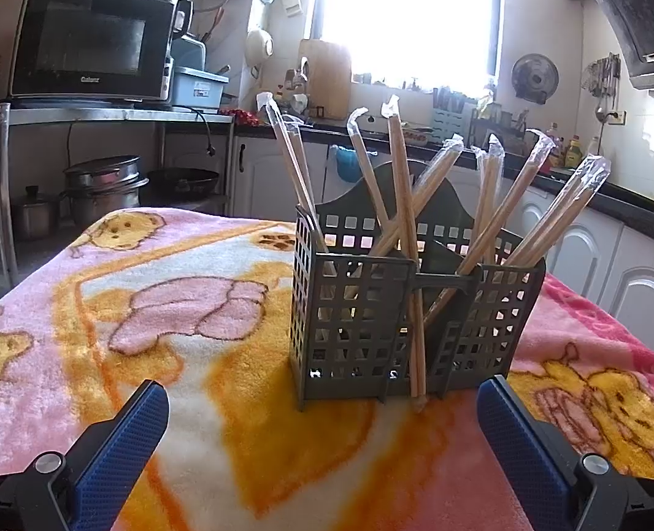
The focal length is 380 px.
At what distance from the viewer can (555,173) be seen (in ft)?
4.03

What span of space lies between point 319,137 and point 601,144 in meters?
1.45

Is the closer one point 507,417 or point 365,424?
point 507,417

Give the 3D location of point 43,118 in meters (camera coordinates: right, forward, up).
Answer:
(-0.556, 0.551, 0.302)

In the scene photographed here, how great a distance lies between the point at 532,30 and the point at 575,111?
0.54m

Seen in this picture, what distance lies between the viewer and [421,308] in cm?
24.1

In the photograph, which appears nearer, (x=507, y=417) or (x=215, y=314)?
(x=507, y=417)

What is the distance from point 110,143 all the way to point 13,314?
1.24 meters

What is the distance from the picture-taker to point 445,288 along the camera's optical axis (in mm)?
235

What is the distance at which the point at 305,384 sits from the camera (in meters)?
0.24

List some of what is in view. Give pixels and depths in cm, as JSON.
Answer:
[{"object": "caddy", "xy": [380, 316], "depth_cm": 23.2}]

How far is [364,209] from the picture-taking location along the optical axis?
28.1 centimetres

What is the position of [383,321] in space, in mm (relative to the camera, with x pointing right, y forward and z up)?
(35, 234, -35)

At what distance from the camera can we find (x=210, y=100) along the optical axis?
1402 millimetres

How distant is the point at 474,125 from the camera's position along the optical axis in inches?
73.75

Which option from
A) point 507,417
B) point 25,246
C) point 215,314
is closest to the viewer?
point 507,417

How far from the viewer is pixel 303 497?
0.17 metres

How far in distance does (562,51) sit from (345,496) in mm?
2486
